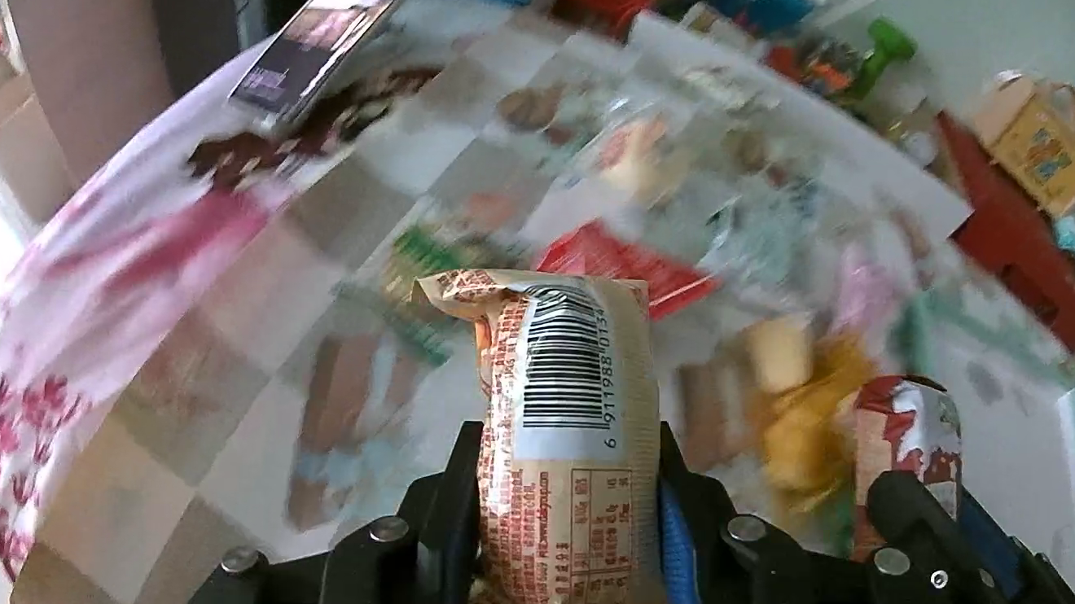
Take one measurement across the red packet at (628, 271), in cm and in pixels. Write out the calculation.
True span ≈ 6.9 cm
Edges: (555, 240), (696, 300)
Span in pixels = √((696 − 555)² + (300 − 240)²) = 153 px
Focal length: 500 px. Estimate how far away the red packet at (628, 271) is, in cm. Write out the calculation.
Distance from the camera = focal length × true span ÷ span in pixels = 500 × 6.9 ÷ 153 = 22.5 cm
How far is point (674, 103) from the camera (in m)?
0.38
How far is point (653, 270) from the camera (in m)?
0.22
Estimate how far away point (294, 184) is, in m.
0.26
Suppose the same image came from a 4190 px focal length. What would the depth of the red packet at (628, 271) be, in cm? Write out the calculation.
Distance from the camera = focal length × true span ÷ span in pixels = 4190 × 6.9 ÷ 153 = 189.0 cm
